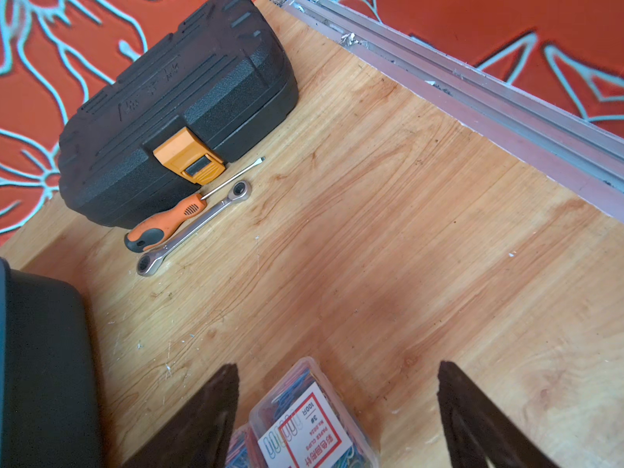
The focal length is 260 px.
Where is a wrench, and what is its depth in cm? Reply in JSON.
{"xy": [192, 228], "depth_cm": 26.1}
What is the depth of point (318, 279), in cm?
20.6
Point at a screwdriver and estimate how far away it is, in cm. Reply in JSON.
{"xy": [167, 225], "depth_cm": 25.7}
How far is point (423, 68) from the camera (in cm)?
30.7
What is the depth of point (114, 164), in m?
0.229
